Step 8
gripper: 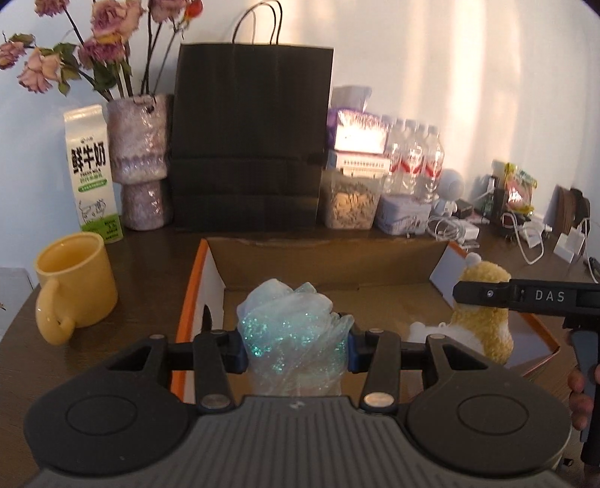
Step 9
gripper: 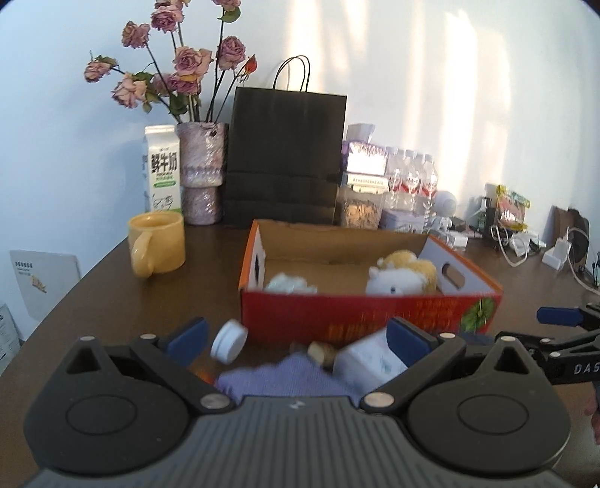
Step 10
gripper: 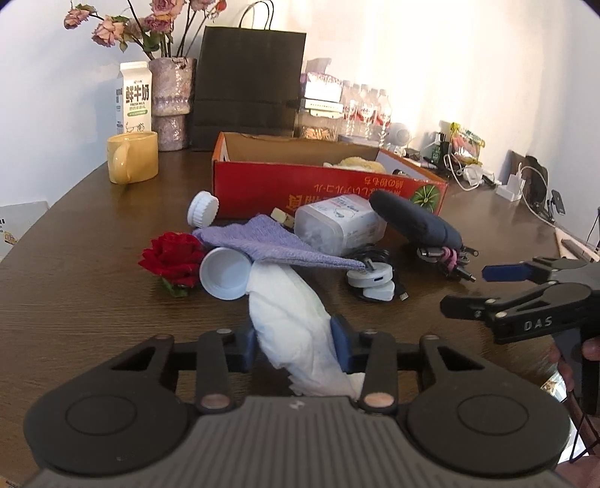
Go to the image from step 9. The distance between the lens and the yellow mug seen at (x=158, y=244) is 38 centimeters.
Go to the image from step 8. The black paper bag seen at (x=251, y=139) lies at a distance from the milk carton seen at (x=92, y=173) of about 27 centimeters.
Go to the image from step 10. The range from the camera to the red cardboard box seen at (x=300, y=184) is 32 centimeters.
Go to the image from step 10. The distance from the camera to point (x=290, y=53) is 56 centimeters.
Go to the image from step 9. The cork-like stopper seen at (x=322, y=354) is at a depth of 25 centimeters.
